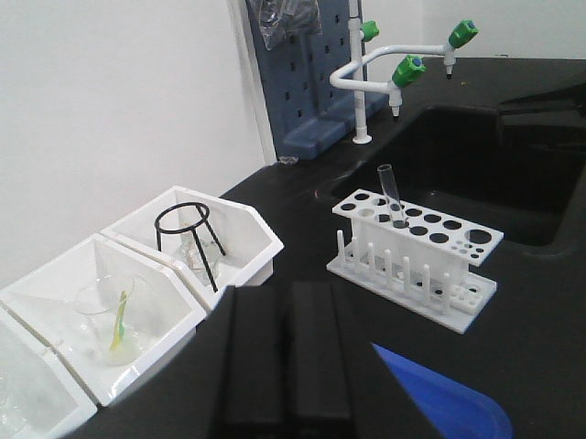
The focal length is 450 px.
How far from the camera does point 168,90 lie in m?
0.812

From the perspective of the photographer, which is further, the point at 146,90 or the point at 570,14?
the point at 570,14

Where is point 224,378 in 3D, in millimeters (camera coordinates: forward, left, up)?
(80, 11, -31)

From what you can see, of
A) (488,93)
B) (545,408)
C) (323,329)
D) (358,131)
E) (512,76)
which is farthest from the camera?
(512,76)

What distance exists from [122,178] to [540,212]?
2.846 feet

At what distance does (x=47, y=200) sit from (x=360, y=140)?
68.1 centimetres

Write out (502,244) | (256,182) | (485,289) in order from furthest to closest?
(256,182) → (502,244) → (485,289)

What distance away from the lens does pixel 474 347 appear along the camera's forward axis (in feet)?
1.800

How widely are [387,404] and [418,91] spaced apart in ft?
4.362

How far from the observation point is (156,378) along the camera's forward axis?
0.265 ft

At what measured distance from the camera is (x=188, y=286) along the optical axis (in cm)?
59.5

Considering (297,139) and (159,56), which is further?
(297,139)

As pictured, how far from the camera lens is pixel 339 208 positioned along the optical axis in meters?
0.680

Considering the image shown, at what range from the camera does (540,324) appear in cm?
56.2

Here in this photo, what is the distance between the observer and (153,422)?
0.067 metres

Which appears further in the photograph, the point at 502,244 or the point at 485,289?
the point at 502,244

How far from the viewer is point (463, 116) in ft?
3.700

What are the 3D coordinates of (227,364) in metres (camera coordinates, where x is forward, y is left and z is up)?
(0.084, 0.011, -0.030)

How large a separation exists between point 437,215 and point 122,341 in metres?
0.467

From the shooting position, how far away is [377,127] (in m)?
1.134

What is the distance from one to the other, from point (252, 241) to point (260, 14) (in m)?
0.439

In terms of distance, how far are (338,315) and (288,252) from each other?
2.186 feet

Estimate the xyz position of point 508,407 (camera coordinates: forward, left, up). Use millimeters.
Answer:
(480, -231, -217)
